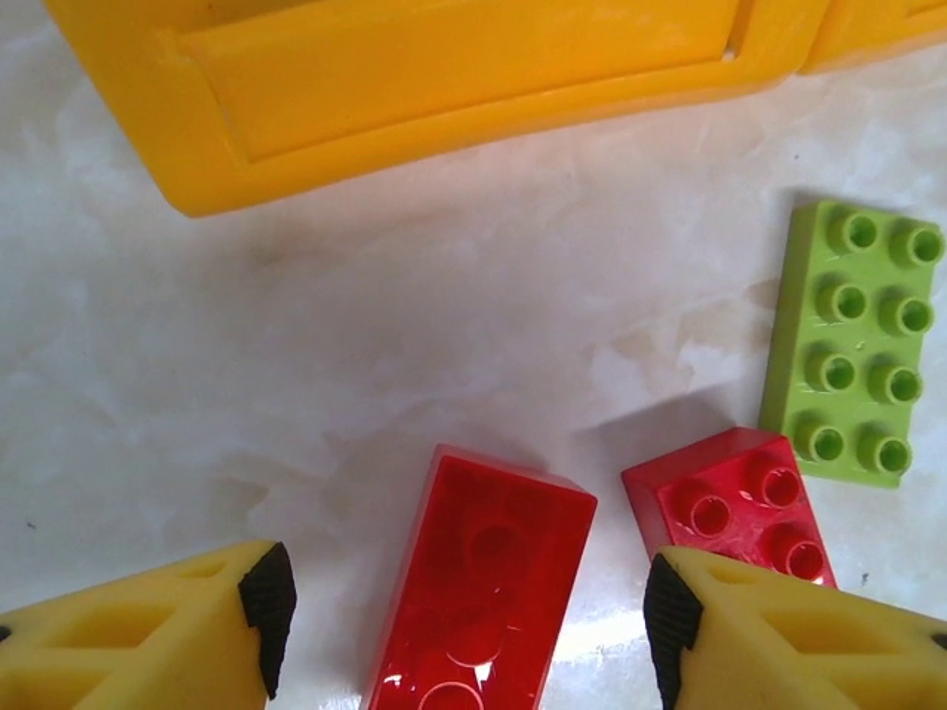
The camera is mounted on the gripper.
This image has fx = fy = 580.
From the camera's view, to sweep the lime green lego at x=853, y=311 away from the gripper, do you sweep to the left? no
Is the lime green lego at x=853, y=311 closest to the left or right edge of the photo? right
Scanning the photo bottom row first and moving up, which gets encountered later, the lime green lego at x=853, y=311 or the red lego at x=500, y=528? the lime green lego
